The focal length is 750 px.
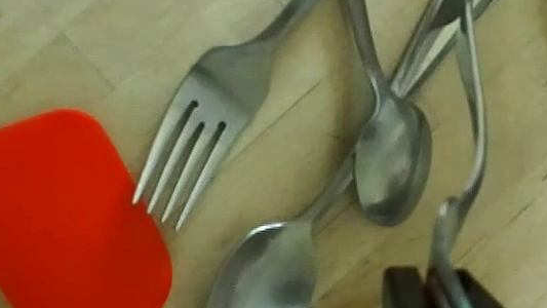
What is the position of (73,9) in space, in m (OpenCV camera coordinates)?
(-0.062, -0.044, 0.241)

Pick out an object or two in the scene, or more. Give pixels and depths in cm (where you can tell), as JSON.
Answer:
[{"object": "fork", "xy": [445, 232]}, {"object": "spoons", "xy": [262, 292], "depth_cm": 27.2}]

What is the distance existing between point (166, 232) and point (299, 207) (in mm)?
51

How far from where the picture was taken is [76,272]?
0.26m

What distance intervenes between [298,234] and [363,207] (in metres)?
0.03

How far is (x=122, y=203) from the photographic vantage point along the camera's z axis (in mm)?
260

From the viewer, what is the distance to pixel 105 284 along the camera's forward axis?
10.39 inches

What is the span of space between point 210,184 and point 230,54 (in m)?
0.05

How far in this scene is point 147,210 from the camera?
0.865 ft

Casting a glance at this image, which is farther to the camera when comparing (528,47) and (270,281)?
(528,47)

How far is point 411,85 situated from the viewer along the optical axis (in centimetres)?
28.1

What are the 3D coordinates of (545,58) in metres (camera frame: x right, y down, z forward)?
(0.108, -0.038, 0.302)

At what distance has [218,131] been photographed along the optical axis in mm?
265

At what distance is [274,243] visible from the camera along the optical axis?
275mm

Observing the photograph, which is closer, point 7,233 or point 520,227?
point 7,233

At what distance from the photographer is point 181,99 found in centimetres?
25.8

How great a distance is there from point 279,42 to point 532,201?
137 mm

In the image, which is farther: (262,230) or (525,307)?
(525,307)
